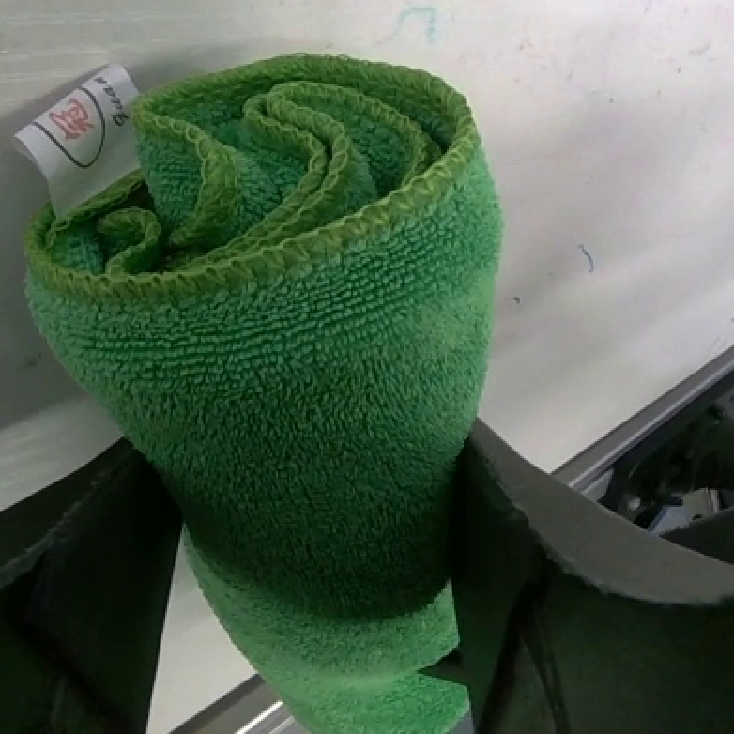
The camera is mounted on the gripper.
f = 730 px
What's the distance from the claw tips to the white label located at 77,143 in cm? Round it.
7 cm.
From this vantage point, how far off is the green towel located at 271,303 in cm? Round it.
8 cm.
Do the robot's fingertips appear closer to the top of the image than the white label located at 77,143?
No.
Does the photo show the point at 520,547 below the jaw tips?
Yes.
